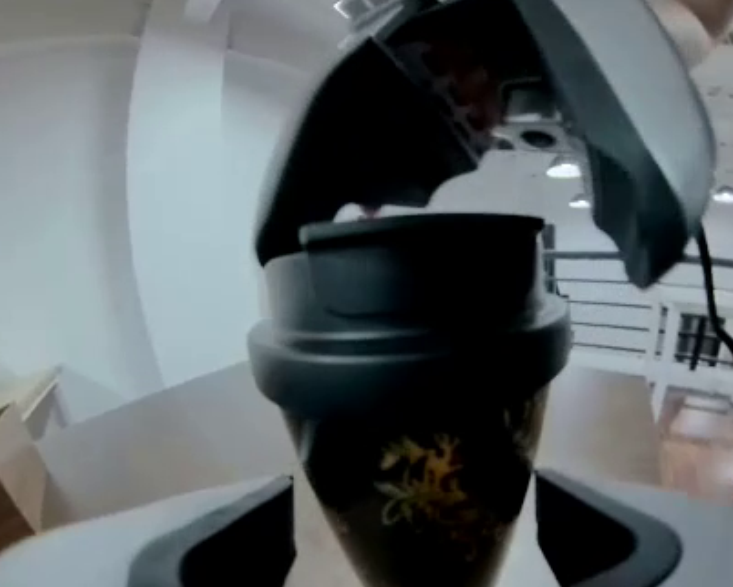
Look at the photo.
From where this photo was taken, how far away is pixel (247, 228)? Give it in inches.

71.4in

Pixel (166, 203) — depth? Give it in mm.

1295mm

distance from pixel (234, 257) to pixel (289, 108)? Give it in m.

1.198m

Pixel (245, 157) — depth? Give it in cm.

177.0cm

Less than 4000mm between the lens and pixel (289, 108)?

yes

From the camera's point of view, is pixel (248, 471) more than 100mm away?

yes

